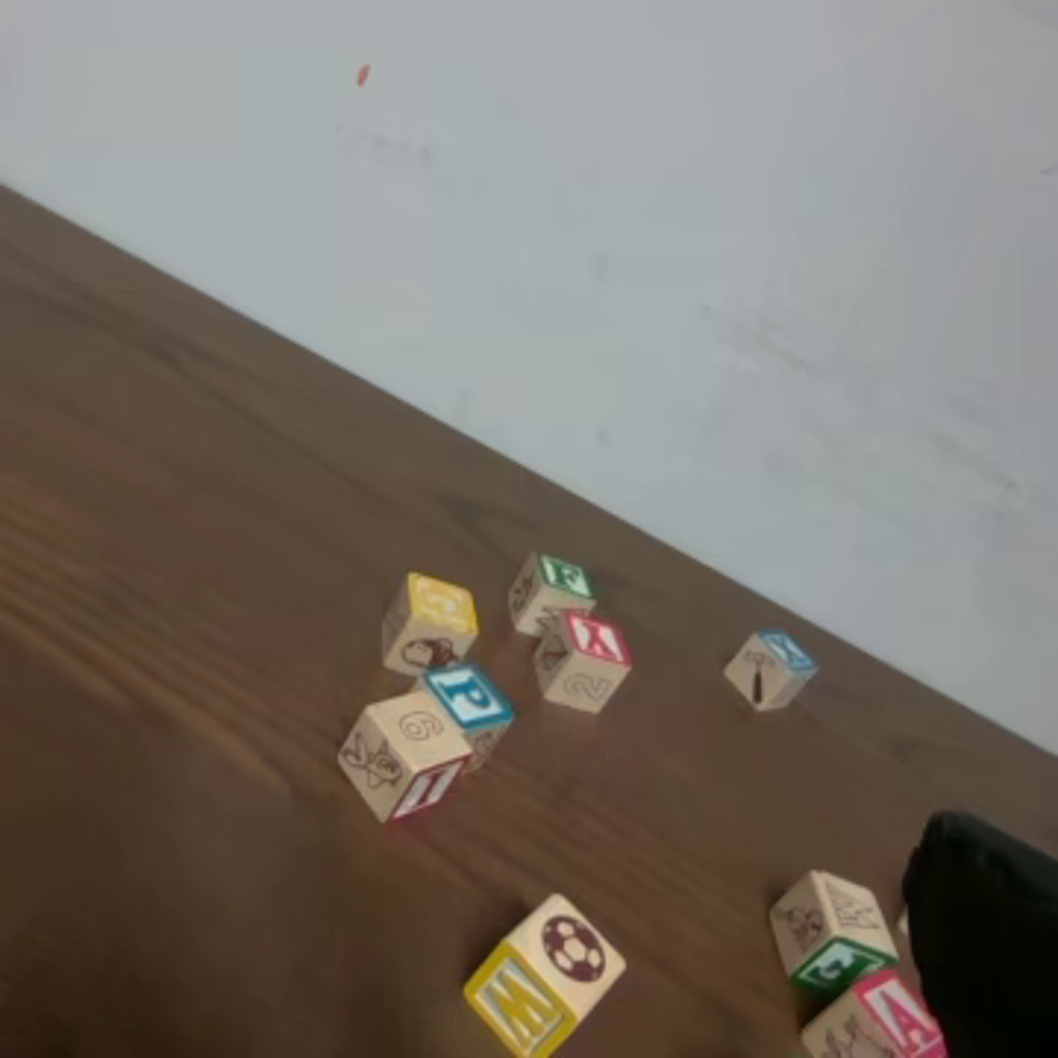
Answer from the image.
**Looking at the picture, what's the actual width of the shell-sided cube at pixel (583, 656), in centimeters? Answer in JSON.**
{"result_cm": 4.3}

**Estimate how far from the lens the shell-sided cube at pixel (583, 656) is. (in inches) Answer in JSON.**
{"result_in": 16.4}

